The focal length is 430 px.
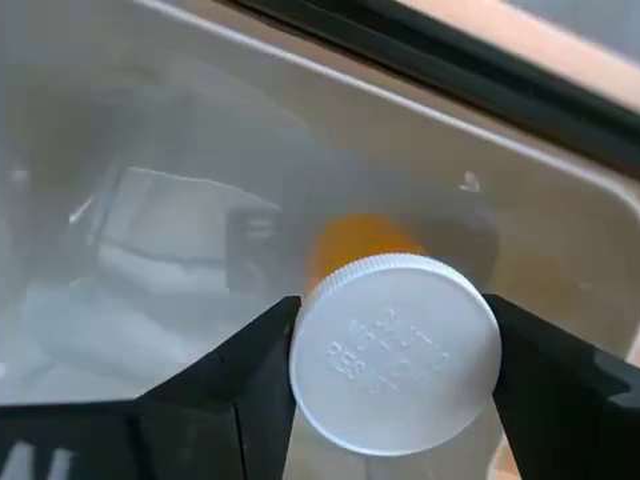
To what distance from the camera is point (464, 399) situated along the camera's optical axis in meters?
0.087

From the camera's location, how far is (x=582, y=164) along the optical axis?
170 millimetres

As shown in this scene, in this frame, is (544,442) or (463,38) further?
(463,38)

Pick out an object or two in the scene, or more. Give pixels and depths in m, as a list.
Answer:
- white cap [395,354]: 0.085 m

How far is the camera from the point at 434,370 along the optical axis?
8.6cm

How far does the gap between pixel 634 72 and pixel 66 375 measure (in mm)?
268

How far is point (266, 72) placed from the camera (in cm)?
16.7

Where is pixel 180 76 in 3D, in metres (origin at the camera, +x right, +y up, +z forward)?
(-0.053, 0.063, 0.170)

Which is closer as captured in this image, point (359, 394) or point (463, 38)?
point (359, 394)

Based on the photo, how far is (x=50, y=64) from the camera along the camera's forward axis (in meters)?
0.170

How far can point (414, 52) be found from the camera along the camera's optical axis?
16.3 centimetres

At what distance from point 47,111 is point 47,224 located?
0.145ft

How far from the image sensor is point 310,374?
0.086 m

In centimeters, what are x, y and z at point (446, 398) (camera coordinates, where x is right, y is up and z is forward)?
(2.6, -3.3, 8.7)

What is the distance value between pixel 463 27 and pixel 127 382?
200mm

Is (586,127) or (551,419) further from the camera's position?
(586,127)

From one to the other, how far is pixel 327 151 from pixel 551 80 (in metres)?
0.094

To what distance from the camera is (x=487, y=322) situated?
0.083m
